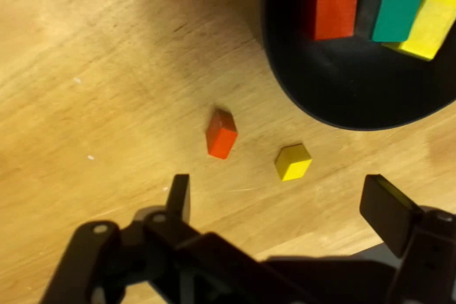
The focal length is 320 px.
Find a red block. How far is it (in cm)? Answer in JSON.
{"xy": [335, 20], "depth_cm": 21.0}
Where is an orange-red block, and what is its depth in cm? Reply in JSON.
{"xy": [221, 135], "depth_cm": 25.8}
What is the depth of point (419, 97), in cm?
23.7
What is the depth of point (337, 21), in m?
0.211
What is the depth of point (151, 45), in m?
0.247
